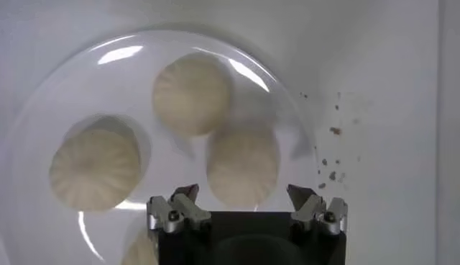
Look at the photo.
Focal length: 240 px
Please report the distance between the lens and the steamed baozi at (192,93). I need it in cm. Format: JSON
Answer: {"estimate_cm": 23.2}
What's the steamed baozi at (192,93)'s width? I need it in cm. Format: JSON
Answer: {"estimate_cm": 8.6}
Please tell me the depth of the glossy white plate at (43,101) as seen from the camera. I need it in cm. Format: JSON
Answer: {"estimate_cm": 23.2}
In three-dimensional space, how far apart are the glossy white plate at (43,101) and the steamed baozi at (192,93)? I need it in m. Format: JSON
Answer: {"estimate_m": 0.147}
